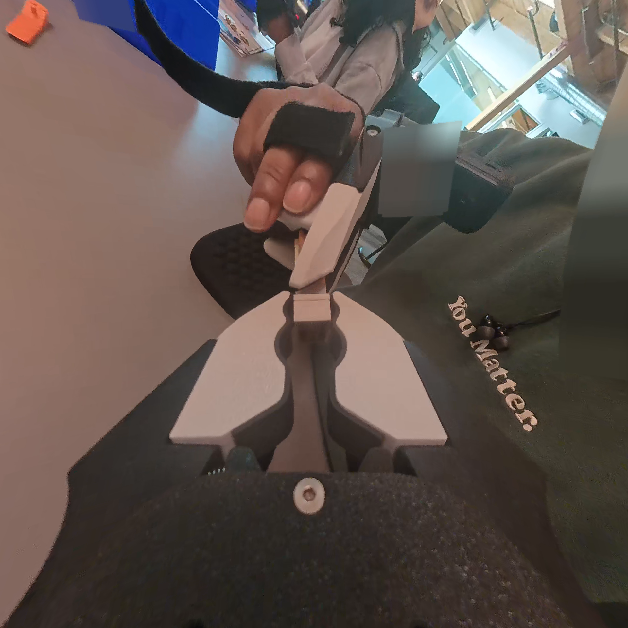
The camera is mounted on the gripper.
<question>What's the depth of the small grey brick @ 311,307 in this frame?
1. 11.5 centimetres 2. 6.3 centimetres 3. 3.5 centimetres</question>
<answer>1. 11.5 centimetres</answer>
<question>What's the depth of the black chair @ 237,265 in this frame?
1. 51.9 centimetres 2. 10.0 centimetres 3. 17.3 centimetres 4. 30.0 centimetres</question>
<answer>4. 30.0 centimetres</answer>
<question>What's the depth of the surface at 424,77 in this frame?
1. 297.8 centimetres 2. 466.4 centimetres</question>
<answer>2. 466.4 centimetres</answer>
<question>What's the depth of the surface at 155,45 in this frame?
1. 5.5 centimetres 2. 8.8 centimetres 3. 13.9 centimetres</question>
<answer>3. 13.9 centimetres</answer>
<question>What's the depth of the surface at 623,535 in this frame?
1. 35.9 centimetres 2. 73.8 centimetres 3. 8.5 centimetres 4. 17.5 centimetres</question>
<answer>4. 17.5 centimetres</answer>
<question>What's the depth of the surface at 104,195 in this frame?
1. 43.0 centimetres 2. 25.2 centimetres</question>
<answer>2. 25.2 centimetres</answer>
